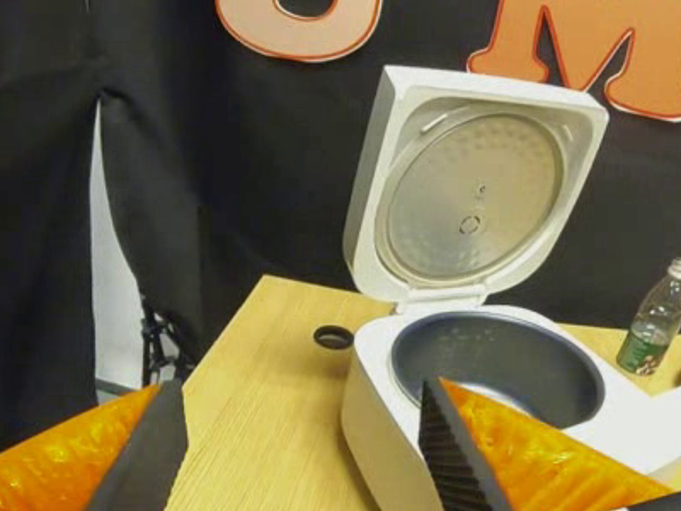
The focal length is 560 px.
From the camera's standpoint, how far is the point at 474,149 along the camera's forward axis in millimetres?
452

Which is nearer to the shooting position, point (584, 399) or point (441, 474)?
point (441, 474)

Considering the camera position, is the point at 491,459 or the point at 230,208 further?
the point at 230,208

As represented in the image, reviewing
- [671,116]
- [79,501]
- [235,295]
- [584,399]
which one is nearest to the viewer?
[79,501]

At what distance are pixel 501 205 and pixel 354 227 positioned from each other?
146 millimetres

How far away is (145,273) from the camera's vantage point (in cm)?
108.8

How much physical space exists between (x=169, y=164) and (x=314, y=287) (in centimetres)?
38.7

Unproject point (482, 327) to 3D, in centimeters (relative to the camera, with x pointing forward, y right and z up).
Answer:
(54.9, 14.7, -8.8)

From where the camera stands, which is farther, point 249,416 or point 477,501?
point 249,416

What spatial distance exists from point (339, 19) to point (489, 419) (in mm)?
761

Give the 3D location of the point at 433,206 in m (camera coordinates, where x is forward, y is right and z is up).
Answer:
(0.483, 0.084, 0.048)

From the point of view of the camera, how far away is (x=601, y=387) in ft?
1.421

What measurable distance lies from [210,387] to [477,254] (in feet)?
1.176

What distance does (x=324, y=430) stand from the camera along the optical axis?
589 mm

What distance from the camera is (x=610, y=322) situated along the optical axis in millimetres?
887

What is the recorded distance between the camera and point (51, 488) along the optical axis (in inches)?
3.58

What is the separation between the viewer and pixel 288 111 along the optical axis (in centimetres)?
85.7

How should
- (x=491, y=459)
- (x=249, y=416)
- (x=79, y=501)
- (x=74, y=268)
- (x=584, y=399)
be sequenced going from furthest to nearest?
(x=74, y=268), (x=249, y=416), (x=584, y=399), (x=491, y=459), (x=79, y=501)

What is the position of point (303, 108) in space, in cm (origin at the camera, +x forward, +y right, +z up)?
(84.6, -5.8, 26.8)

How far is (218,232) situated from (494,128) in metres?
0.737

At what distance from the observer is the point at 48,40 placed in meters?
0.702

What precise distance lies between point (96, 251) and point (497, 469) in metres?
1.069

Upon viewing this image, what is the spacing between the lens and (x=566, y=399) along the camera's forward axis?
0.467 m
